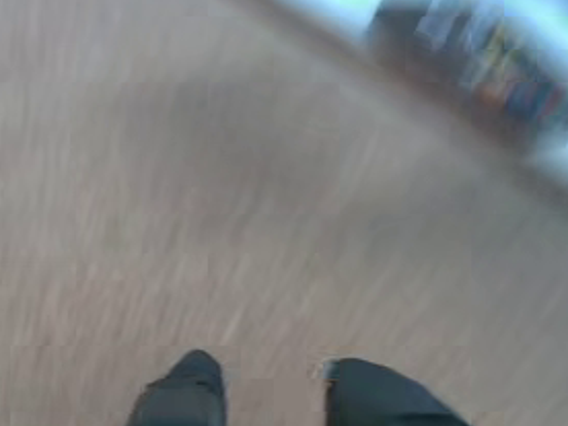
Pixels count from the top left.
1. How far from the dark tray seen at (x=394, y=23) is point (x=134, y=326)?
a: 0.06 metres
b: 0.23 metres
c: 0.15 metres
d: 0.09 metres
b
2. For this image, determine the depth of the dark tray seen at (x=394, y=23).
a: 0.37 metres
b: 0.22 metres
c: 0.61 metres
d: 0.13 metres
a
3. Range to point (x=507, y=38)?
a: 0.59 metres
b: 0.25 metres
c: 0.17 metres
d: 0.39 metres
d
4. Could you work out the distance between point (x=484, y=309) and point (x=83, y=315)?
a: 0.05 metres
b: 0.07 metres
c: 0.20 metres
d: 0.12 metres
d
5. If I'm looking through this camera, how far away is point (x=484, y=309)?
a: 0.14 metres
b: 0.04 metres
c: 0.08 metres
d: 0.24 metres
d
6. What distance is there between point (x=507, y=38) and point (x=161, y=320)?
a: 0.27 metres
b: 0.39 metres
c: 0.56 metres
a
